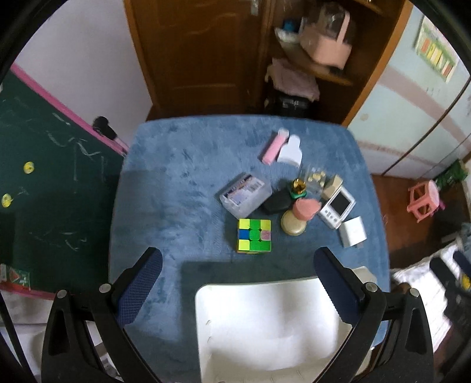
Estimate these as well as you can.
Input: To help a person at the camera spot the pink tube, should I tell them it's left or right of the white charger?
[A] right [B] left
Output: [B]
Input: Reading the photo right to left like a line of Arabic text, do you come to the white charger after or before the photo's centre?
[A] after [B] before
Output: [B]
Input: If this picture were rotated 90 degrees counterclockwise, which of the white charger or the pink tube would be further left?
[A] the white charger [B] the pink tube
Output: [B]
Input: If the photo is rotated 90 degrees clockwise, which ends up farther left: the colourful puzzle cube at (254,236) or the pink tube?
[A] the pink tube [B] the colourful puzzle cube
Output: [B]
